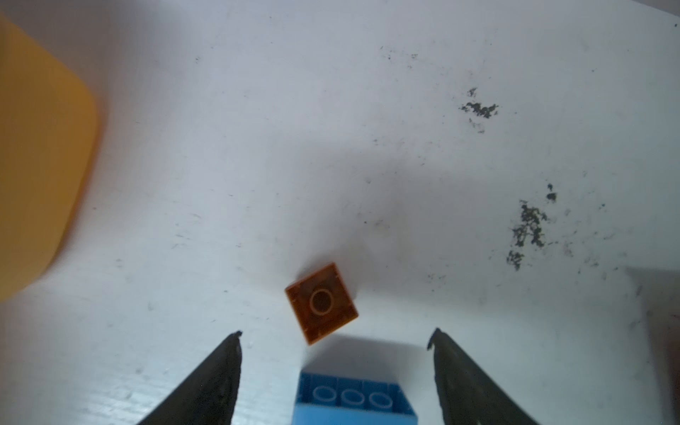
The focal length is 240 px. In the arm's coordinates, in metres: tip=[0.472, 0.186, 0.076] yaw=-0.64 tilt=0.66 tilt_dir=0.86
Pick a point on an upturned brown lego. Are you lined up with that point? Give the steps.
Upturned brown lego: pixel (321, 301)
Spot straight below the gripper: (335, 320)
Error right in the picture ≈ -0.008 m
Error up in the picture ≈ 0.009 m
Picture right, in the arm's axes = (cos(yaw), sin(yaw)) = (cos(-0.64), sin(-0.64)) = (0.802, -0.597)
Picture up, in the arm's axes = (-sin(yaw), cos(yaw)) = (0.597, 0.802)
Move = error right × picture right + error up × picture up = -0.008 × (0.802, -0.597) + 0.009 × (0.597, 0.802) = (-0.001, 0.012) m
Goal = tip + move = (0.472, 0.186) + (-0.001, 0.012) = (0.471, 0.198) m
Length of the move = √((-0.001)² + 0.012²) = 0.012 m
Lined up (within 0.02 m)? 0.012 < 0.02, so yes
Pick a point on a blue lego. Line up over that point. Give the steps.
Blue lego: pixel (353, 401)
Spot straight below the gripper: (335, 320)
Error right in the picture ≈ 0.011 m
Error up in the picture ≈ -0.044 m
Picture right, in the arm's axes = (cos(yaw), sin(yaw)) = (cos(-0.64), sin(-0.64)) = (0.802, -0.597)
Picture up, in the arm's axes = (-sin(yaw), cos(yaw)) = (0.597, 0.802)
Move = error right × picture right + error up × picture up = 0.011 × (0.802, -0.597) + (-0.044) × (0.597, 0.802) = (-0.017, -0.042) m
Goal = tip + move = (0.472, 0.186) + (-0.017, -0.042) = (0.455, 0.144) m
Length of the move = √((-0.017)² + (-0.042)²) = 0.045 m
Lined up before the move (within 0.02 m)? 0.045 ≥ 0.02, so no
